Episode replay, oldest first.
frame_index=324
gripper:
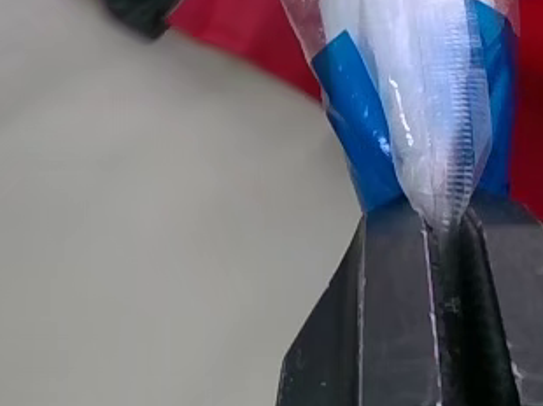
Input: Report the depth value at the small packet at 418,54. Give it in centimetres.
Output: 9.4
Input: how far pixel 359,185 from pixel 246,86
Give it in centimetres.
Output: 11.1
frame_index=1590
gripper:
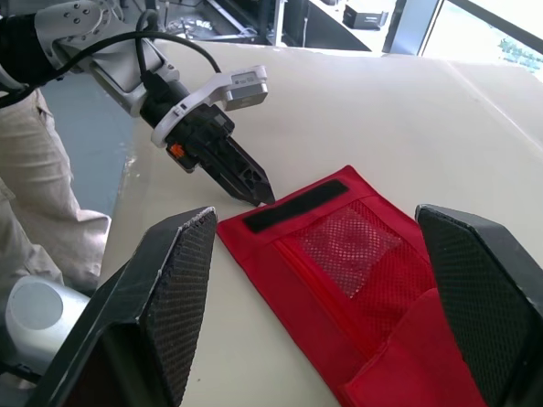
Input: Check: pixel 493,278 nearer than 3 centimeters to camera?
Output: Nope
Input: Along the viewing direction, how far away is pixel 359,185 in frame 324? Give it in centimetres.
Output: 10.0
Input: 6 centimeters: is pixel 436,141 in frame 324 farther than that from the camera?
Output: Yep
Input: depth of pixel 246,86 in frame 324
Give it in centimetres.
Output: 20.3
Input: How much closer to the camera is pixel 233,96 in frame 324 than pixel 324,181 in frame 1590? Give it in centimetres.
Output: 20.5
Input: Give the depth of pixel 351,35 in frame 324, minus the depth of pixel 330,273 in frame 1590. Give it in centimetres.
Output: -21.3
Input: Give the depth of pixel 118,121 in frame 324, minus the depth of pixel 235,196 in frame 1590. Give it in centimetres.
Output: -15.1
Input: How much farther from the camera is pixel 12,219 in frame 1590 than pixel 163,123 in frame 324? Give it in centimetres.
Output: 31.5
